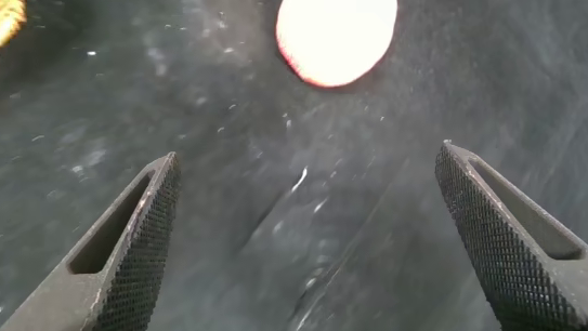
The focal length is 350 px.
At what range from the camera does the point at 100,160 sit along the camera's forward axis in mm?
185

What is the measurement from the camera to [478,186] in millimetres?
100

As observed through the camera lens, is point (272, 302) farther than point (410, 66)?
No

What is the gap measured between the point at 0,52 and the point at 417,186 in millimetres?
263

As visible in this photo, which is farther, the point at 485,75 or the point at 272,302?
the point at 485,75

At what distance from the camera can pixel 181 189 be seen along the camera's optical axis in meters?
0.20

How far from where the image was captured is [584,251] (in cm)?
7.9

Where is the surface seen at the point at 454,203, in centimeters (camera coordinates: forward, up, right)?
(11.4, -1.2, 5.1)

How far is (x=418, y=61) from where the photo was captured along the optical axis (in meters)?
0.27

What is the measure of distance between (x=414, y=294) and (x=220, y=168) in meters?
0.15

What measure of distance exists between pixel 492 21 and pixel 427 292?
233mm

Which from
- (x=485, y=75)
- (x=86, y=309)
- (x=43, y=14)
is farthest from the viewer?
(x=485, y=75)

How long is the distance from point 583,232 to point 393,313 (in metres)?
0.20

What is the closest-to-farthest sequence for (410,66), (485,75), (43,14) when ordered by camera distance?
(43,14) < (410,66) < (485,75)

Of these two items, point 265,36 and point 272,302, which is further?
point 265,36

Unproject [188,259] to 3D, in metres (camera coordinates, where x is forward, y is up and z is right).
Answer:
(0.191, -0.052, -0.058)

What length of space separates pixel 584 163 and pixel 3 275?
426 mm

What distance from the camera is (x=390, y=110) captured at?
254 millimetres

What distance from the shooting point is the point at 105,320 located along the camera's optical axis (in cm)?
6.7

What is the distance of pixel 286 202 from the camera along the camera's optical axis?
0.22m

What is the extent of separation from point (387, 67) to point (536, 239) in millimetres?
195

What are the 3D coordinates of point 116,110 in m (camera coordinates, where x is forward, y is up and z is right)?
(0.192, 0.031, -0.099)

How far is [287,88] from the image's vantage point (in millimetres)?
229
